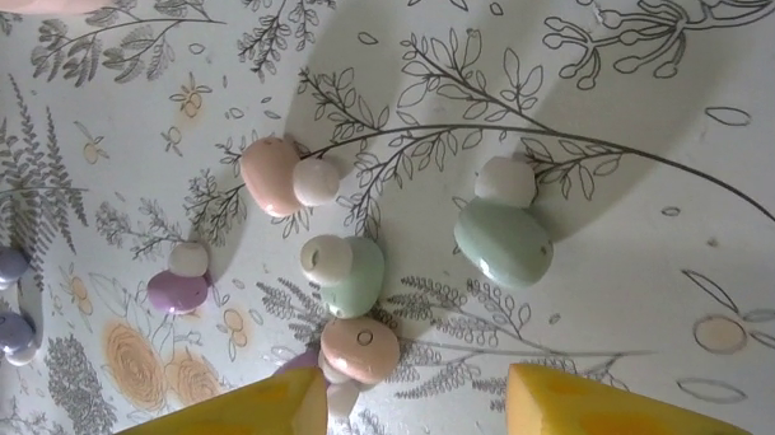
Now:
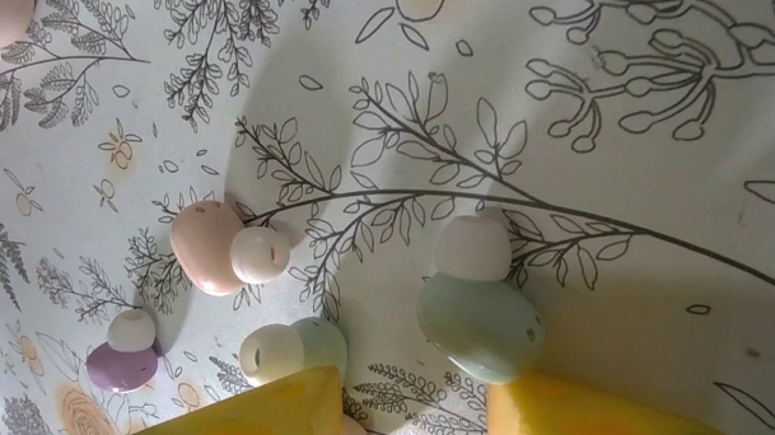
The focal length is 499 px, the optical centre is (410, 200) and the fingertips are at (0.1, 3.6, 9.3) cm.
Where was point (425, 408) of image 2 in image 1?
[448, 313]
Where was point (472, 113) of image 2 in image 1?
[500, 61]
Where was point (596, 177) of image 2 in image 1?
[595, 109]
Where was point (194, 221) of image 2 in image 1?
[263, 151]
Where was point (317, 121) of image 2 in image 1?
[371, 70]
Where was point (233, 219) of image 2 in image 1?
[293, 154]
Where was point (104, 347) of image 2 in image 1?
[165, 273]
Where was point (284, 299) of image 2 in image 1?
[330, 225]
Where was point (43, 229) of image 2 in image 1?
[108, 175]
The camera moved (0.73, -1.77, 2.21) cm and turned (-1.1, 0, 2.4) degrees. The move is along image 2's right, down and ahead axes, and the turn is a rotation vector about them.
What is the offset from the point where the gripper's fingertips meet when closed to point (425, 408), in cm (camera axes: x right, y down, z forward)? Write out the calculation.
Same point in image 1: (448, 313)
Lens distortion: small
Corrected for the turn = (448, 313) rotated by (1.1, 0, -2.4) degrees = (452, 301)
Disparity in y = 301 − 408 = -107 px
Pixels from centre = 301 − 200 = 101 px
Depth = (focal length × move down − pixels from centre × move ahead) / disparity = (499 × (-1.77) − 101 × 2.21) / (-107) = (-883.23 − 223.21) / (-107) = -1106.44 / (-107) = 10.3 cm
Right of the camera = (x − centre x) × depth / focal length = (425 − 410) × 10.3 / 499 = 0.3 cm
Down from the camera = (y − centre y) × depth / focal length = (408 − 200) × 10.3 / 499 = 4.3 cm
From the fingertips = (right, down, depth) − fingertips = (0.3, 4.3, 10.3) − (0.1, 3.6, 9.3) = (0.2, 0.7, 1.0) cm
Between the fingers? maybe
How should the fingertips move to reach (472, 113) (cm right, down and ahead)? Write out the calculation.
Same point in image 1: (500, 61)
Lens distortion: small
Corrected for the turn = (500, 61) rotated by (1.1, 0, -2.4) degrees = (494, 47)
Disparity in y = 47 − 113 = -66 px
Pixels from centre = 47 − 200 = -153 px
Depth = (focal length × move down − pixels from centre × move ahead) / disparity = (499 × (-1.77) − (-153) × 2.21) / (-66) = (-883.23 − (-338.13)) / (-66) = -545.1 / (-66) = 8.3 cm
Right of the camera = (x − centre x) × depth / focal length = (472 − 410) × 8.3 / 499 = 1.0 cm
Down from the camera = (y − centre y) × depth / focal length = (113 − 200) × 8.3 / 499 = -1.4 cm
From the fingertips = (right, down, depth) − fingertips = (1.0, -1.4, 8.3) − (0.1, 3.6, 9.3) = (0.9, -5.0, -1.0) cm
Between the fingers? no
